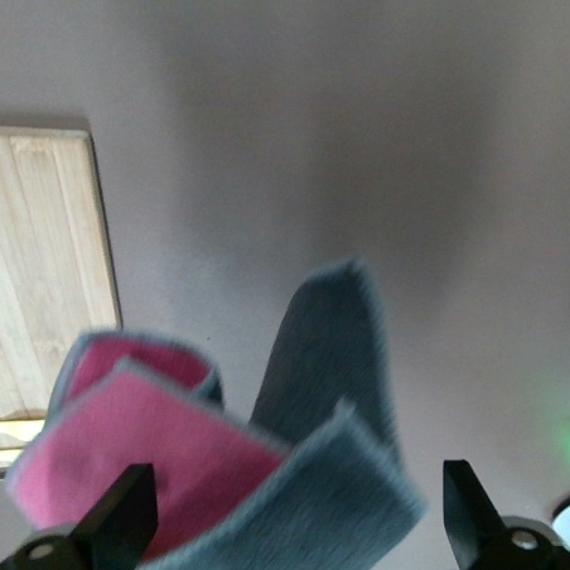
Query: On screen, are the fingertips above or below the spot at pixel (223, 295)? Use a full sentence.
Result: In the image, the fingertips are below the spot at pixel (223, 295).
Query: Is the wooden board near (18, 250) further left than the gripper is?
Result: yep
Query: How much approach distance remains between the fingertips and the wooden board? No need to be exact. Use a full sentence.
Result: Looking down the gripper's axis, the fingertips are behind the wooden board by 167 mm.
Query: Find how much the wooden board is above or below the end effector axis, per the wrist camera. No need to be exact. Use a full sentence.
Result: The gripper's vertical error to the wooden board, expressed in its own frame, is 67 mm up.
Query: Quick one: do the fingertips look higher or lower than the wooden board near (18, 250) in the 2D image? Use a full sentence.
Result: The fingertips are lower in the 2D image.
